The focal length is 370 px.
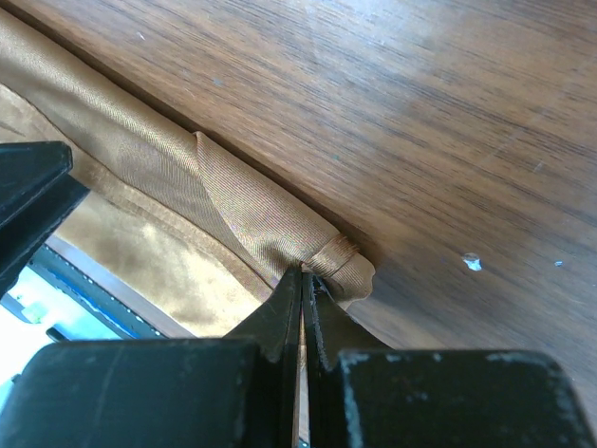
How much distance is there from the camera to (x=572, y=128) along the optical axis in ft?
0.240

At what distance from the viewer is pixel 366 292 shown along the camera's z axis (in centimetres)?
12.8

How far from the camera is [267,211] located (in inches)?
5.06

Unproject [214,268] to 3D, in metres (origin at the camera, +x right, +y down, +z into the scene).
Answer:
(-0.042, 0.022, 0.189)

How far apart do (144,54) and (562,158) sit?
0.129 m

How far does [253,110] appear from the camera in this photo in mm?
117

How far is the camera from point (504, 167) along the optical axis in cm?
8.5

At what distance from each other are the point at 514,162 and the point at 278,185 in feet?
0.246

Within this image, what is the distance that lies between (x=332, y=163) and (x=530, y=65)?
5.6cm

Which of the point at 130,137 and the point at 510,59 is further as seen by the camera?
the point at 130,137

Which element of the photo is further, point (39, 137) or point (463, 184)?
point (39, 137)

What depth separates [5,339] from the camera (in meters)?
1.411

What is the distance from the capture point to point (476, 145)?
8.6cm

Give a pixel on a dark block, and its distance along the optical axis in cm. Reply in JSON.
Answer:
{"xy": [25, 201], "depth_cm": 15.5}

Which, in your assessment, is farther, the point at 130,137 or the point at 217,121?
the point at 130,137

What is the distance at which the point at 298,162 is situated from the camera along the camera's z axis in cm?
12.1

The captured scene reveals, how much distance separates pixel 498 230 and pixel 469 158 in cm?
2.2

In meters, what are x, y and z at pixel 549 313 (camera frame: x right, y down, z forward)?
(0.071, 0.025, 0.103)
